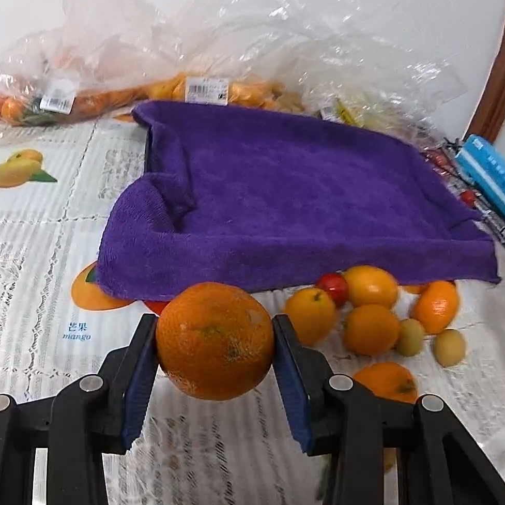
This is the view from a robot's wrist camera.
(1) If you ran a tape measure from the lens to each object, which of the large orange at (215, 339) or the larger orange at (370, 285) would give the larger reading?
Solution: the larger orange
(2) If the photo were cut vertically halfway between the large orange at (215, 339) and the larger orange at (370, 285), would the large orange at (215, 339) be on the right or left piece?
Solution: left
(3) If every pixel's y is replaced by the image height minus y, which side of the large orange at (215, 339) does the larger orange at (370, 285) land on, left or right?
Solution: right
